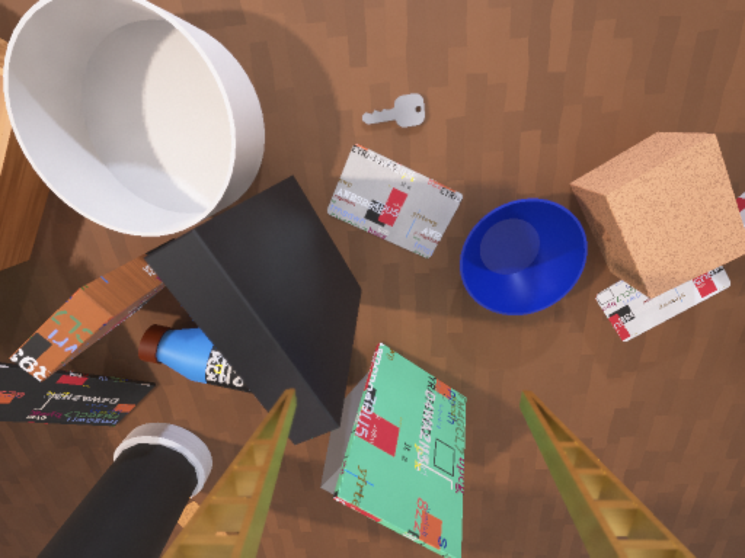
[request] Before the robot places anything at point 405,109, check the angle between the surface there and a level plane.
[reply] 0°
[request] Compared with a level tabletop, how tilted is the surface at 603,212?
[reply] 90°
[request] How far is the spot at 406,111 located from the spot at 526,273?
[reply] 148 millimetres
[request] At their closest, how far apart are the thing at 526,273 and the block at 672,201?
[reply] 14 millimetres
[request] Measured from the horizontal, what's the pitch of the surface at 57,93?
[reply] 89°
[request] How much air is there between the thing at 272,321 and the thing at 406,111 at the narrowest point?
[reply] 62 millimetres
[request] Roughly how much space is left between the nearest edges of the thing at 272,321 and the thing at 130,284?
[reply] 81 millimetres
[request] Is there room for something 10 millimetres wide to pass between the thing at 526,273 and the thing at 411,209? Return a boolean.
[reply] true
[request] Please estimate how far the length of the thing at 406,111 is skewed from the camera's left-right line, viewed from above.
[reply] 9°
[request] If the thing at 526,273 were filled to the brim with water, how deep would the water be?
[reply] 29 millimetres
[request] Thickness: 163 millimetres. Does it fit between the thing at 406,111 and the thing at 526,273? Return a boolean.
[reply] false
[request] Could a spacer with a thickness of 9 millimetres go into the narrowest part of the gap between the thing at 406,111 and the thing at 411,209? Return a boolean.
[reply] true
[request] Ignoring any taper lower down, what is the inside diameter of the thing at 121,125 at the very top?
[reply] 122 millimetres
